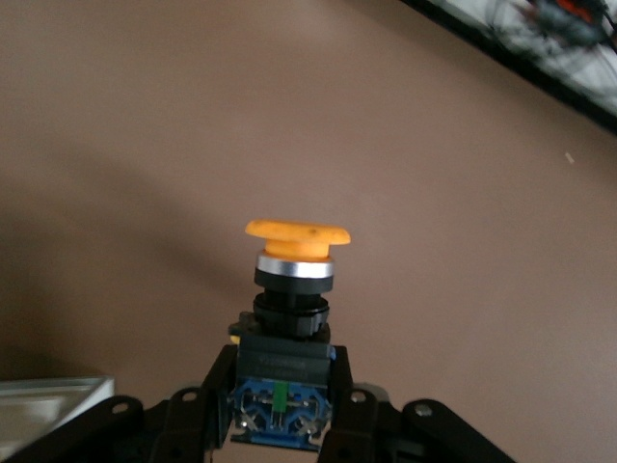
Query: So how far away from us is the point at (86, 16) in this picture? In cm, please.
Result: 45.4 cm or so.
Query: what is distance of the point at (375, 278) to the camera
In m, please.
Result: Maybe 0.488 m.
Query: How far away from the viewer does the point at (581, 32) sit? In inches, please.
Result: 17.6 in, roughly.
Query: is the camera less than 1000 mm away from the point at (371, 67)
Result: Yes
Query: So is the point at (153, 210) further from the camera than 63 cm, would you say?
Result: No
